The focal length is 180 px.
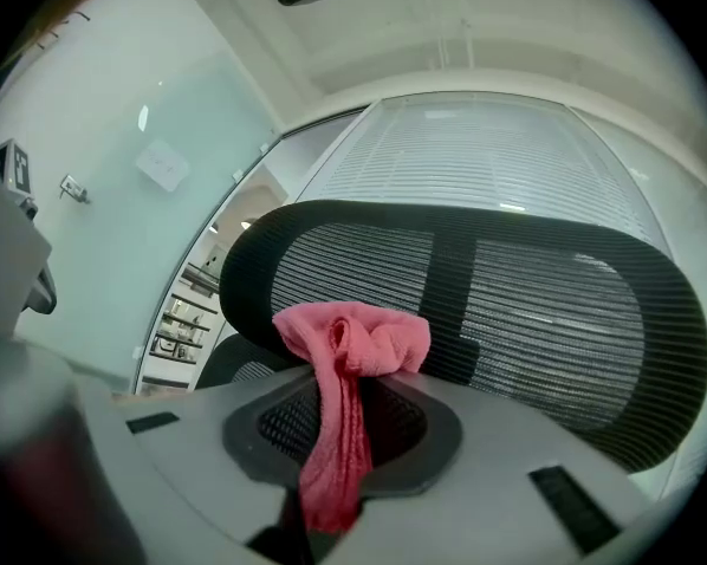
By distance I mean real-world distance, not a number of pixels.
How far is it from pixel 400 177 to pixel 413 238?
1.303 feet

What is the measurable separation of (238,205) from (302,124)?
2556 mm

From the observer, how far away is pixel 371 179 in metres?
0.472

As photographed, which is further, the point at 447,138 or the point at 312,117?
the point at 312,117

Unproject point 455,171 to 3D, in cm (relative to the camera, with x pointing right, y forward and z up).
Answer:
(26.6, 37.9, 28.3)

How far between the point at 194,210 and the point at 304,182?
908 mm

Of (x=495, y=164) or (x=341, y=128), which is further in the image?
(x=341, y=128)

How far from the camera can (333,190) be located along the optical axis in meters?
0.504

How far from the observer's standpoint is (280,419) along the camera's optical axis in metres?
0.061

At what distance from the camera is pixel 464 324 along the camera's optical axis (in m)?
0.104

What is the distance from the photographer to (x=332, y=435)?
84 millimetres

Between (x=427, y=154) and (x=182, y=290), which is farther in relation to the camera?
(x=182, y=290)

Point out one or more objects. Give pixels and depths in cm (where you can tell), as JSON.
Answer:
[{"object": "pink cloth", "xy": [354, 341], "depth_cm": 9.8}, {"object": "black mesh headrest", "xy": [560, 323]}]

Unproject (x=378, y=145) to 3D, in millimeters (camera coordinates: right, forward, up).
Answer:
(98, 563, 509)

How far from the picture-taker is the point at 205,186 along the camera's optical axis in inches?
34.06

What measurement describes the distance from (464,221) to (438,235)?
0.023 m

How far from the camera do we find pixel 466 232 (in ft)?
0.392

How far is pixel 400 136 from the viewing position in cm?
55.6
